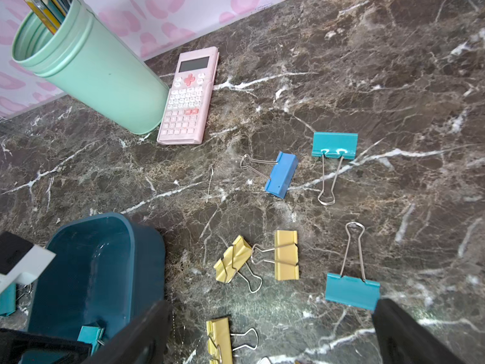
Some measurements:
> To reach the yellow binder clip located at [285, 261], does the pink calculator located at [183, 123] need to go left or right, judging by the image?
right
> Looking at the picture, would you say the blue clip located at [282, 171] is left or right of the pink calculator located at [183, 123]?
right
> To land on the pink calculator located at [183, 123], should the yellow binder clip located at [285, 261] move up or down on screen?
up
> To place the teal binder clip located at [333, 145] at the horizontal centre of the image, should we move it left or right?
left
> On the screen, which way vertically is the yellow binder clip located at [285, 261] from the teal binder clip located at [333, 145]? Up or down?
down
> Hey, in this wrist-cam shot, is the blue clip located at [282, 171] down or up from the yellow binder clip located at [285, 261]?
up
